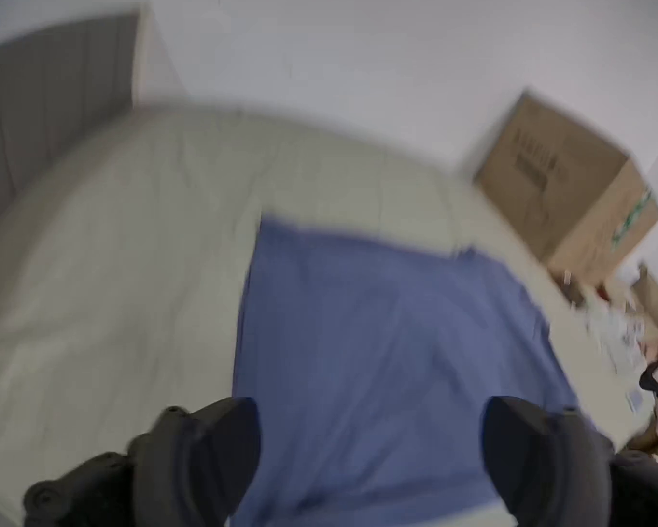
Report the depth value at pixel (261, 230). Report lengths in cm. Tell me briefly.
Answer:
The range from the camera to pixel (261, 230) is 45.8 cm.
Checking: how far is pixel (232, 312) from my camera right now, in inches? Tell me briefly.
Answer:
Pixel (232, 312) lies at roughly 13.3 in from the camera.
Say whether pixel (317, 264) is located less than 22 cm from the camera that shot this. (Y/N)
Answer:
N
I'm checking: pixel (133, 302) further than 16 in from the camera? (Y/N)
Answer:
N
